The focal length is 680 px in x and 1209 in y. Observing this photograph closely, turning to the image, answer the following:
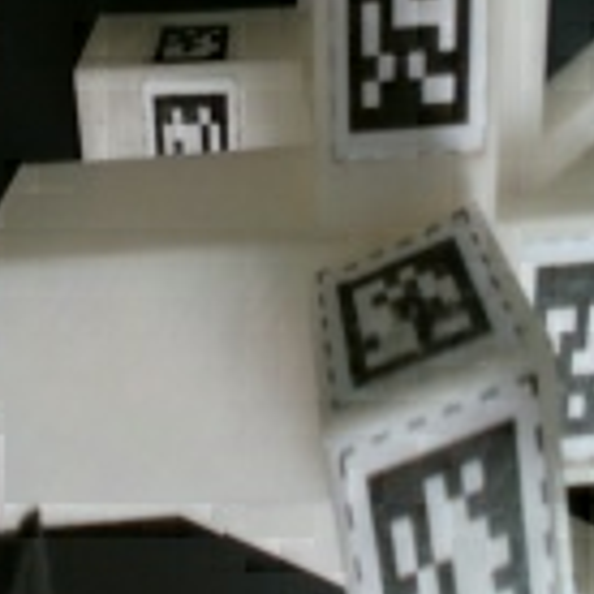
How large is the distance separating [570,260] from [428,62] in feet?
0.108

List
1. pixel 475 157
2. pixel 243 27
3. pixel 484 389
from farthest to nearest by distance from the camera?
pixel 243 27 > pixel 475 157 > pixel 484 389

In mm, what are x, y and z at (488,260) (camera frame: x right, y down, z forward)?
(29, -3, 103)

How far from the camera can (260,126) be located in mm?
183

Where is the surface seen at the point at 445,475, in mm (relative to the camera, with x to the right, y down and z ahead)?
(20, 13, 91)

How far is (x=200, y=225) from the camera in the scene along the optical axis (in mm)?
120

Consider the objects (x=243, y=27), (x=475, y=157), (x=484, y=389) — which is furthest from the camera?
(x=243, y=27)

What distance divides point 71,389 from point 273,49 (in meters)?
0.089

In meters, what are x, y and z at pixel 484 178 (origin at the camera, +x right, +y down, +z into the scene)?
(0.032, -0.011, 0.115)

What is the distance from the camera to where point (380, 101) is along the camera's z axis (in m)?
0.111

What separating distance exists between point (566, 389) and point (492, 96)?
0.114 ft

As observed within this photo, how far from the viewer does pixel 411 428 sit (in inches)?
3.52

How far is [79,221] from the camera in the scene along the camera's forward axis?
0.122 metres

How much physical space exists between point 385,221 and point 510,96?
0.026 metres

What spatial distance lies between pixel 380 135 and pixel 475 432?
35 mm

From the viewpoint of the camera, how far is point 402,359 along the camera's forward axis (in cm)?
9.5

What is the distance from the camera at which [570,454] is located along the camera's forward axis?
0.420 feet

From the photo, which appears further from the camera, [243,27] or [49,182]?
[243,27]

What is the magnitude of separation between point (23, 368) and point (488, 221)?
8.1 centimetres

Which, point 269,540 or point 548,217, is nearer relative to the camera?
point 548,217

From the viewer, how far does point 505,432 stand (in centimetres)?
9.0

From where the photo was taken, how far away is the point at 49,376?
118 millimetres
